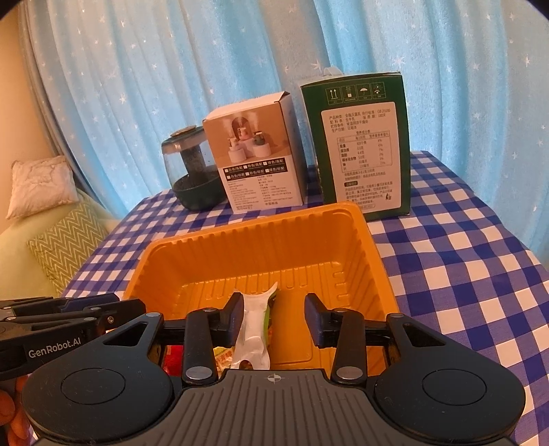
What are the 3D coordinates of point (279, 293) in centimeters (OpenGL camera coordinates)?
(0.7, -6.5, -29.5)

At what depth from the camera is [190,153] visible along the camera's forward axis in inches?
18.55

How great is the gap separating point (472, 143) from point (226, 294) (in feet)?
2.231

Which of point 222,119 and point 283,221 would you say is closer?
point 283,221

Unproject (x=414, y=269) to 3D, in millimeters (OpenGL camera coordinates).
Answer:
(164, -38, -267)

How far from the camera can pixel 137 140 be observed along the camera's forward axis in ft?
2.804

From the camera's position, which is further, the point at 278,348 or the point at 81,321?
the point at 278,348

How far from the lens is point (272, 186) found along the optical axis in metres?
0.435

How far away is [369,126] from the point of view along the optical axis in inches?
10.93

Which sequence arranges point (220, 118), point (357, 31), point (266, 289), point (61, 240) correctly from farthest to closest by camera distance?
point (61, 240), point (357, 31), point (220, 118), point (266, 289)

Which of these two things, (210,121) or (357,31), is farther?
(357,31)

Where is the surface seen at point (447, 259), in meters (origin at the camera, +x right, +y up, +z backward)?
(0.212, -0.027, -0.260)

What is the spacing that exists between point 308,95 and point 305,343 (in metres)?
0.269

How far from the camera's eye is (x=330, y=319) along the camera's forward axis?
0.316ft

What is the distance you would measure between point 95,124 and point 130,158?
0.274 meters

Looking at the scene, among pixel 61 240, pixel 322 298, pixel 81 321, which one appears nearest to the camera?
pixel 81 321

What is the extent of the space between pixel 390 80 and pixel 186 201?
43.4cm

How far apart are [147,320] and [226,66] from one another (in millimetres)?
722

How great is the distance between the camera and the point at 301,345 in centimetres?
23.7

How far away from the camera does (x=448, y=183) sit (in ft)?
1.252

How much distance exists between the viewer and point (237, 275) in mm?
329

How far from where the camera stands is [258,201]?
0.458 metres

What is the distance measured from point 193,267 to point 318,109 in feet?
0.835
